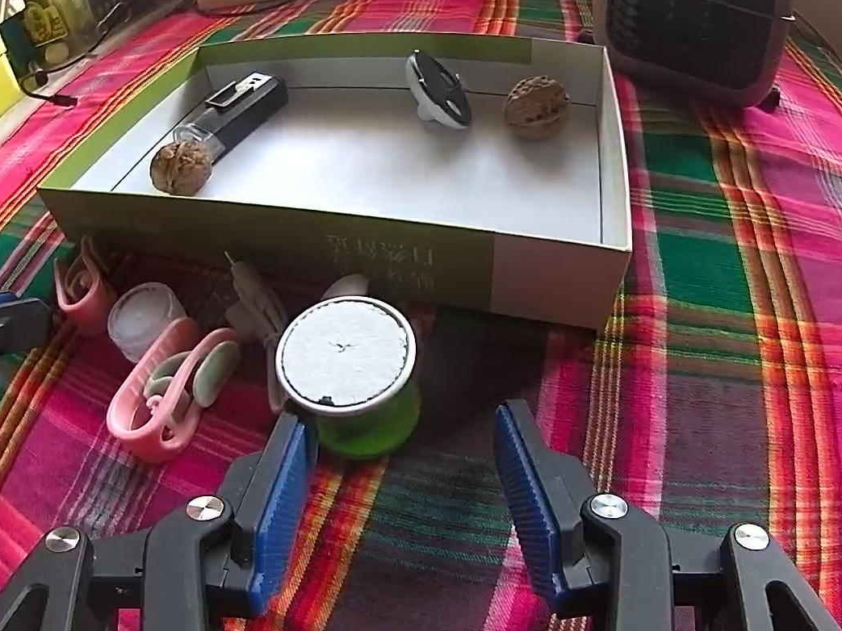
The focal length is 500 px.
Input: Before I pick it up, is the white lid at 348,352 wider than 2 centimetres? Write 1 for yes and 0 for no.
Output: 1
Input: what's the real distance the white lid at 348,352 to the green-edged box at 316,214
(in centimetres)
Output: They're about 4.6 centimetres apart.
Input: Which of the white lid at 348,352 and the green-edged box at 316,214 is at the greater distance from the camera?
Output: I'd go with the green-edged box.
